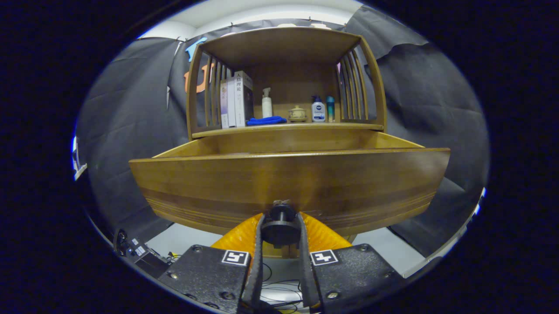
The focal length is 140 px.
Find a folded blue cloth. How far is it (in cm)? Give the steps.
Position in the image: (266, 121)
Edge pixels: (246, 122), (286, 119)
Span in pixels = √((286 − 246)² + (122 − 119)²) = 40 px
Real span ≈ 15.6 cm
Depth = focal length × real span ÷ span in pixels = 140 × 15.6 ÷ 40 = 54.6 cm
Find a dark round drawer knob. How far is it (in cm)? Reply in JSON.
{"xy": [281, 225], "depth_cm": 10.3}
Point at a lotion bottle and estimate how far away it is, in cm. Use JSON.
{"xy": [318, 109], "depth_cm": 59.2}
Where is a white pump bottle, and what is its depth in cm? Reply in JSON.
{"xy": [267, 104], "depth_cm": 58.8}
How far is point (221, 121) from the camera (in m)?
0.52
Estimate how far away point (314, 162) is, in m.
0.14
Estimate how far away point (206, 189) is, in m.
0.15
